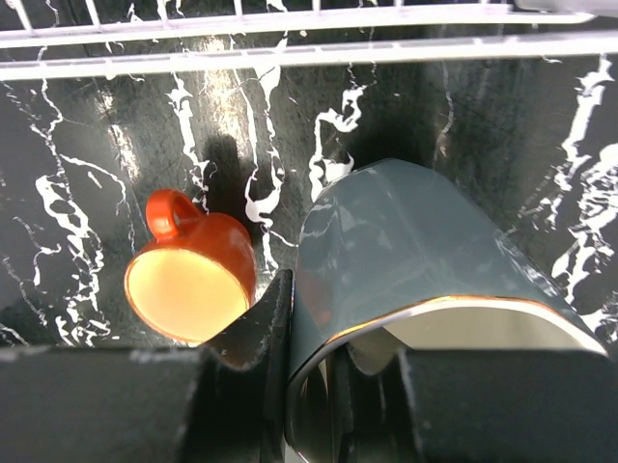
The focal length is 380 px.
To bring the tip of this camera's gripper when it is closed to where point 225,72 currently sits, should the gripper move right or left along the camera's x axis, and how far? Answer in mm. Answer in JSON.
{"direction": "left", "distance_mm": 40}

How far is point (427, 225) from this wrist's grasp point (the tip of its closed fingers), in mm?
59

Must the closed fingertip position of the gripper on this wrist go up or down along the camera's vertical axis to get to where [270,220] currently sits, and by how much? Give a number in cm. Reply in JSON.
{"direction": "up", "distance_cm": 2.8}

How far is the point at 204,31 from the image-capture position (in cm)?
12.5

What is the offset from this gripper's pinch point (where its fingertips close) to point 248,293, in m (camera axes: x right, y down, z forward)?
(-0.030, 0.009, 0.036)

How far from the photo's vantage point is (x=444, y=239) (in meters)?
0.099

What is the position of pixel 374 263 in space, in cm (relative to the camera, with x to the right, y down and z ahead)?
(1.6, 0.7, 9.6)

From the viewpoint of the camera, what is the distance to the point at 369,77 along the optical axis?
6.79 inches

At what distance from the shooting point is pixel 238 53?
17.4 cm

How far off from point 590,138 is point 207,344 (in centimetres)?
19.2

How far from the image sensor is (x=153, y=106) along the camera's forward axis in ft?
0.630

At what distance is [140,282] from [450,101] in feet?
0.560

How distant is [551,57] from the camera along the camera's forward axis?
0.523 feet

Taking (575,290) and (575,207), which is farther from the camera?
(575,290)

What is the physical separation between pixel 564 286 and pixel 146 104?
255 millimetres

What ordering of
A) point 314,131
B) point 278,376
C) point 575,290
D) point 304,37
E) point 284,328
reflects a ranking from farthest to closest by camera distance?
point 575,290 > point 314,131 > point 304,37 > point 284,328 > point 278,376

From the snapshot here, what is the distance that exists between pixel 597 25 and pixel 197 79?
174 mm

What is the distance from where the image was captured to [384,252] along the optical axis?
0.099 m

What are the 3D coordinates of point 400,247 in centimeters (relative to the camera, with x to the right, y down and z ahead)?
(2.3, 0.3, 9.9)

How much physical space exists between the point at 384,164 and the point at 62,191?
0.193 m

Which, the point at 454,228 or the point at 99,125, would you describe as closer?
the point at 454,228

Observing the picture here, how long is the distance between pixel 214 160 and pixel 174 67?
49mm

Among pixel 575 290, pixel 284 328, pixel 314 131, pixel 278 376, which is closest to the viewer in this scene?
pixel 278 376

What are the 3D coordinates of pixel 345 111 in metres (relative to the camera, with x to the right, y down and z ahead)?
(0.016, -0.060, 0.182)

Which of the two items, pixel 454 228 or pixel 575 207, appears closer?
pixel 454 228

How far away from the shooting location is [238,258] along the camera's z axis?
0.611 ft

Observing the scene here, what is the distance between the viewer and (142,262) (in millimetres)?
177
